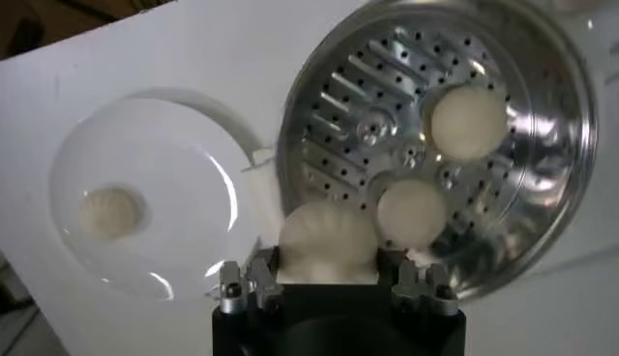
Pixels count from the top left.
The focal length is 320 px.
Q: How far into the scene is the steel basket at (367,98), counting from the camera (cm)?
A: 33.7cm
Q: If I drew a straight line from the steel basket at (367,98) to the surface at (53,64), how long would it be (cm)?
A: 44.4cm
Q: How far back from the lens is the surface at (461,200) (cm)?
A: 36.9cm
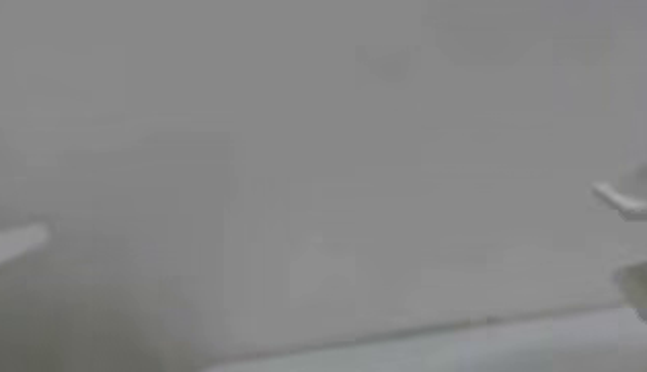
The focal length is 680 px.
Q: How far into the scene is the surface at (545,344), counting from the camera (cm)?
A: 66.9cm
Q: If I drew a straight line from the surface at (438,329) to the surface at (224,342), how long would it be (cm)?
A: 24.9cm
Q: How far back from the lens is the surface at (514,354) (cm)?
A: 65.5cm
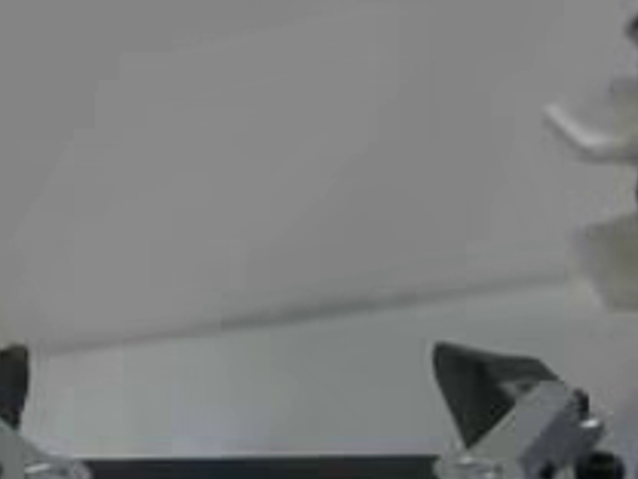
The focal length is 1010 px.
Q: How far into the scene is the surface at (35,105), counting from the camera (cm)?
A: 73.1cm
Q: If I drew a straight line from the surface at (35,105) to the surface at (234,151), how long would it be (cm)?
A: 15.4cm
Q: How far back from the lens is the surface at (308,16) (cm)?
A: 71.7cm
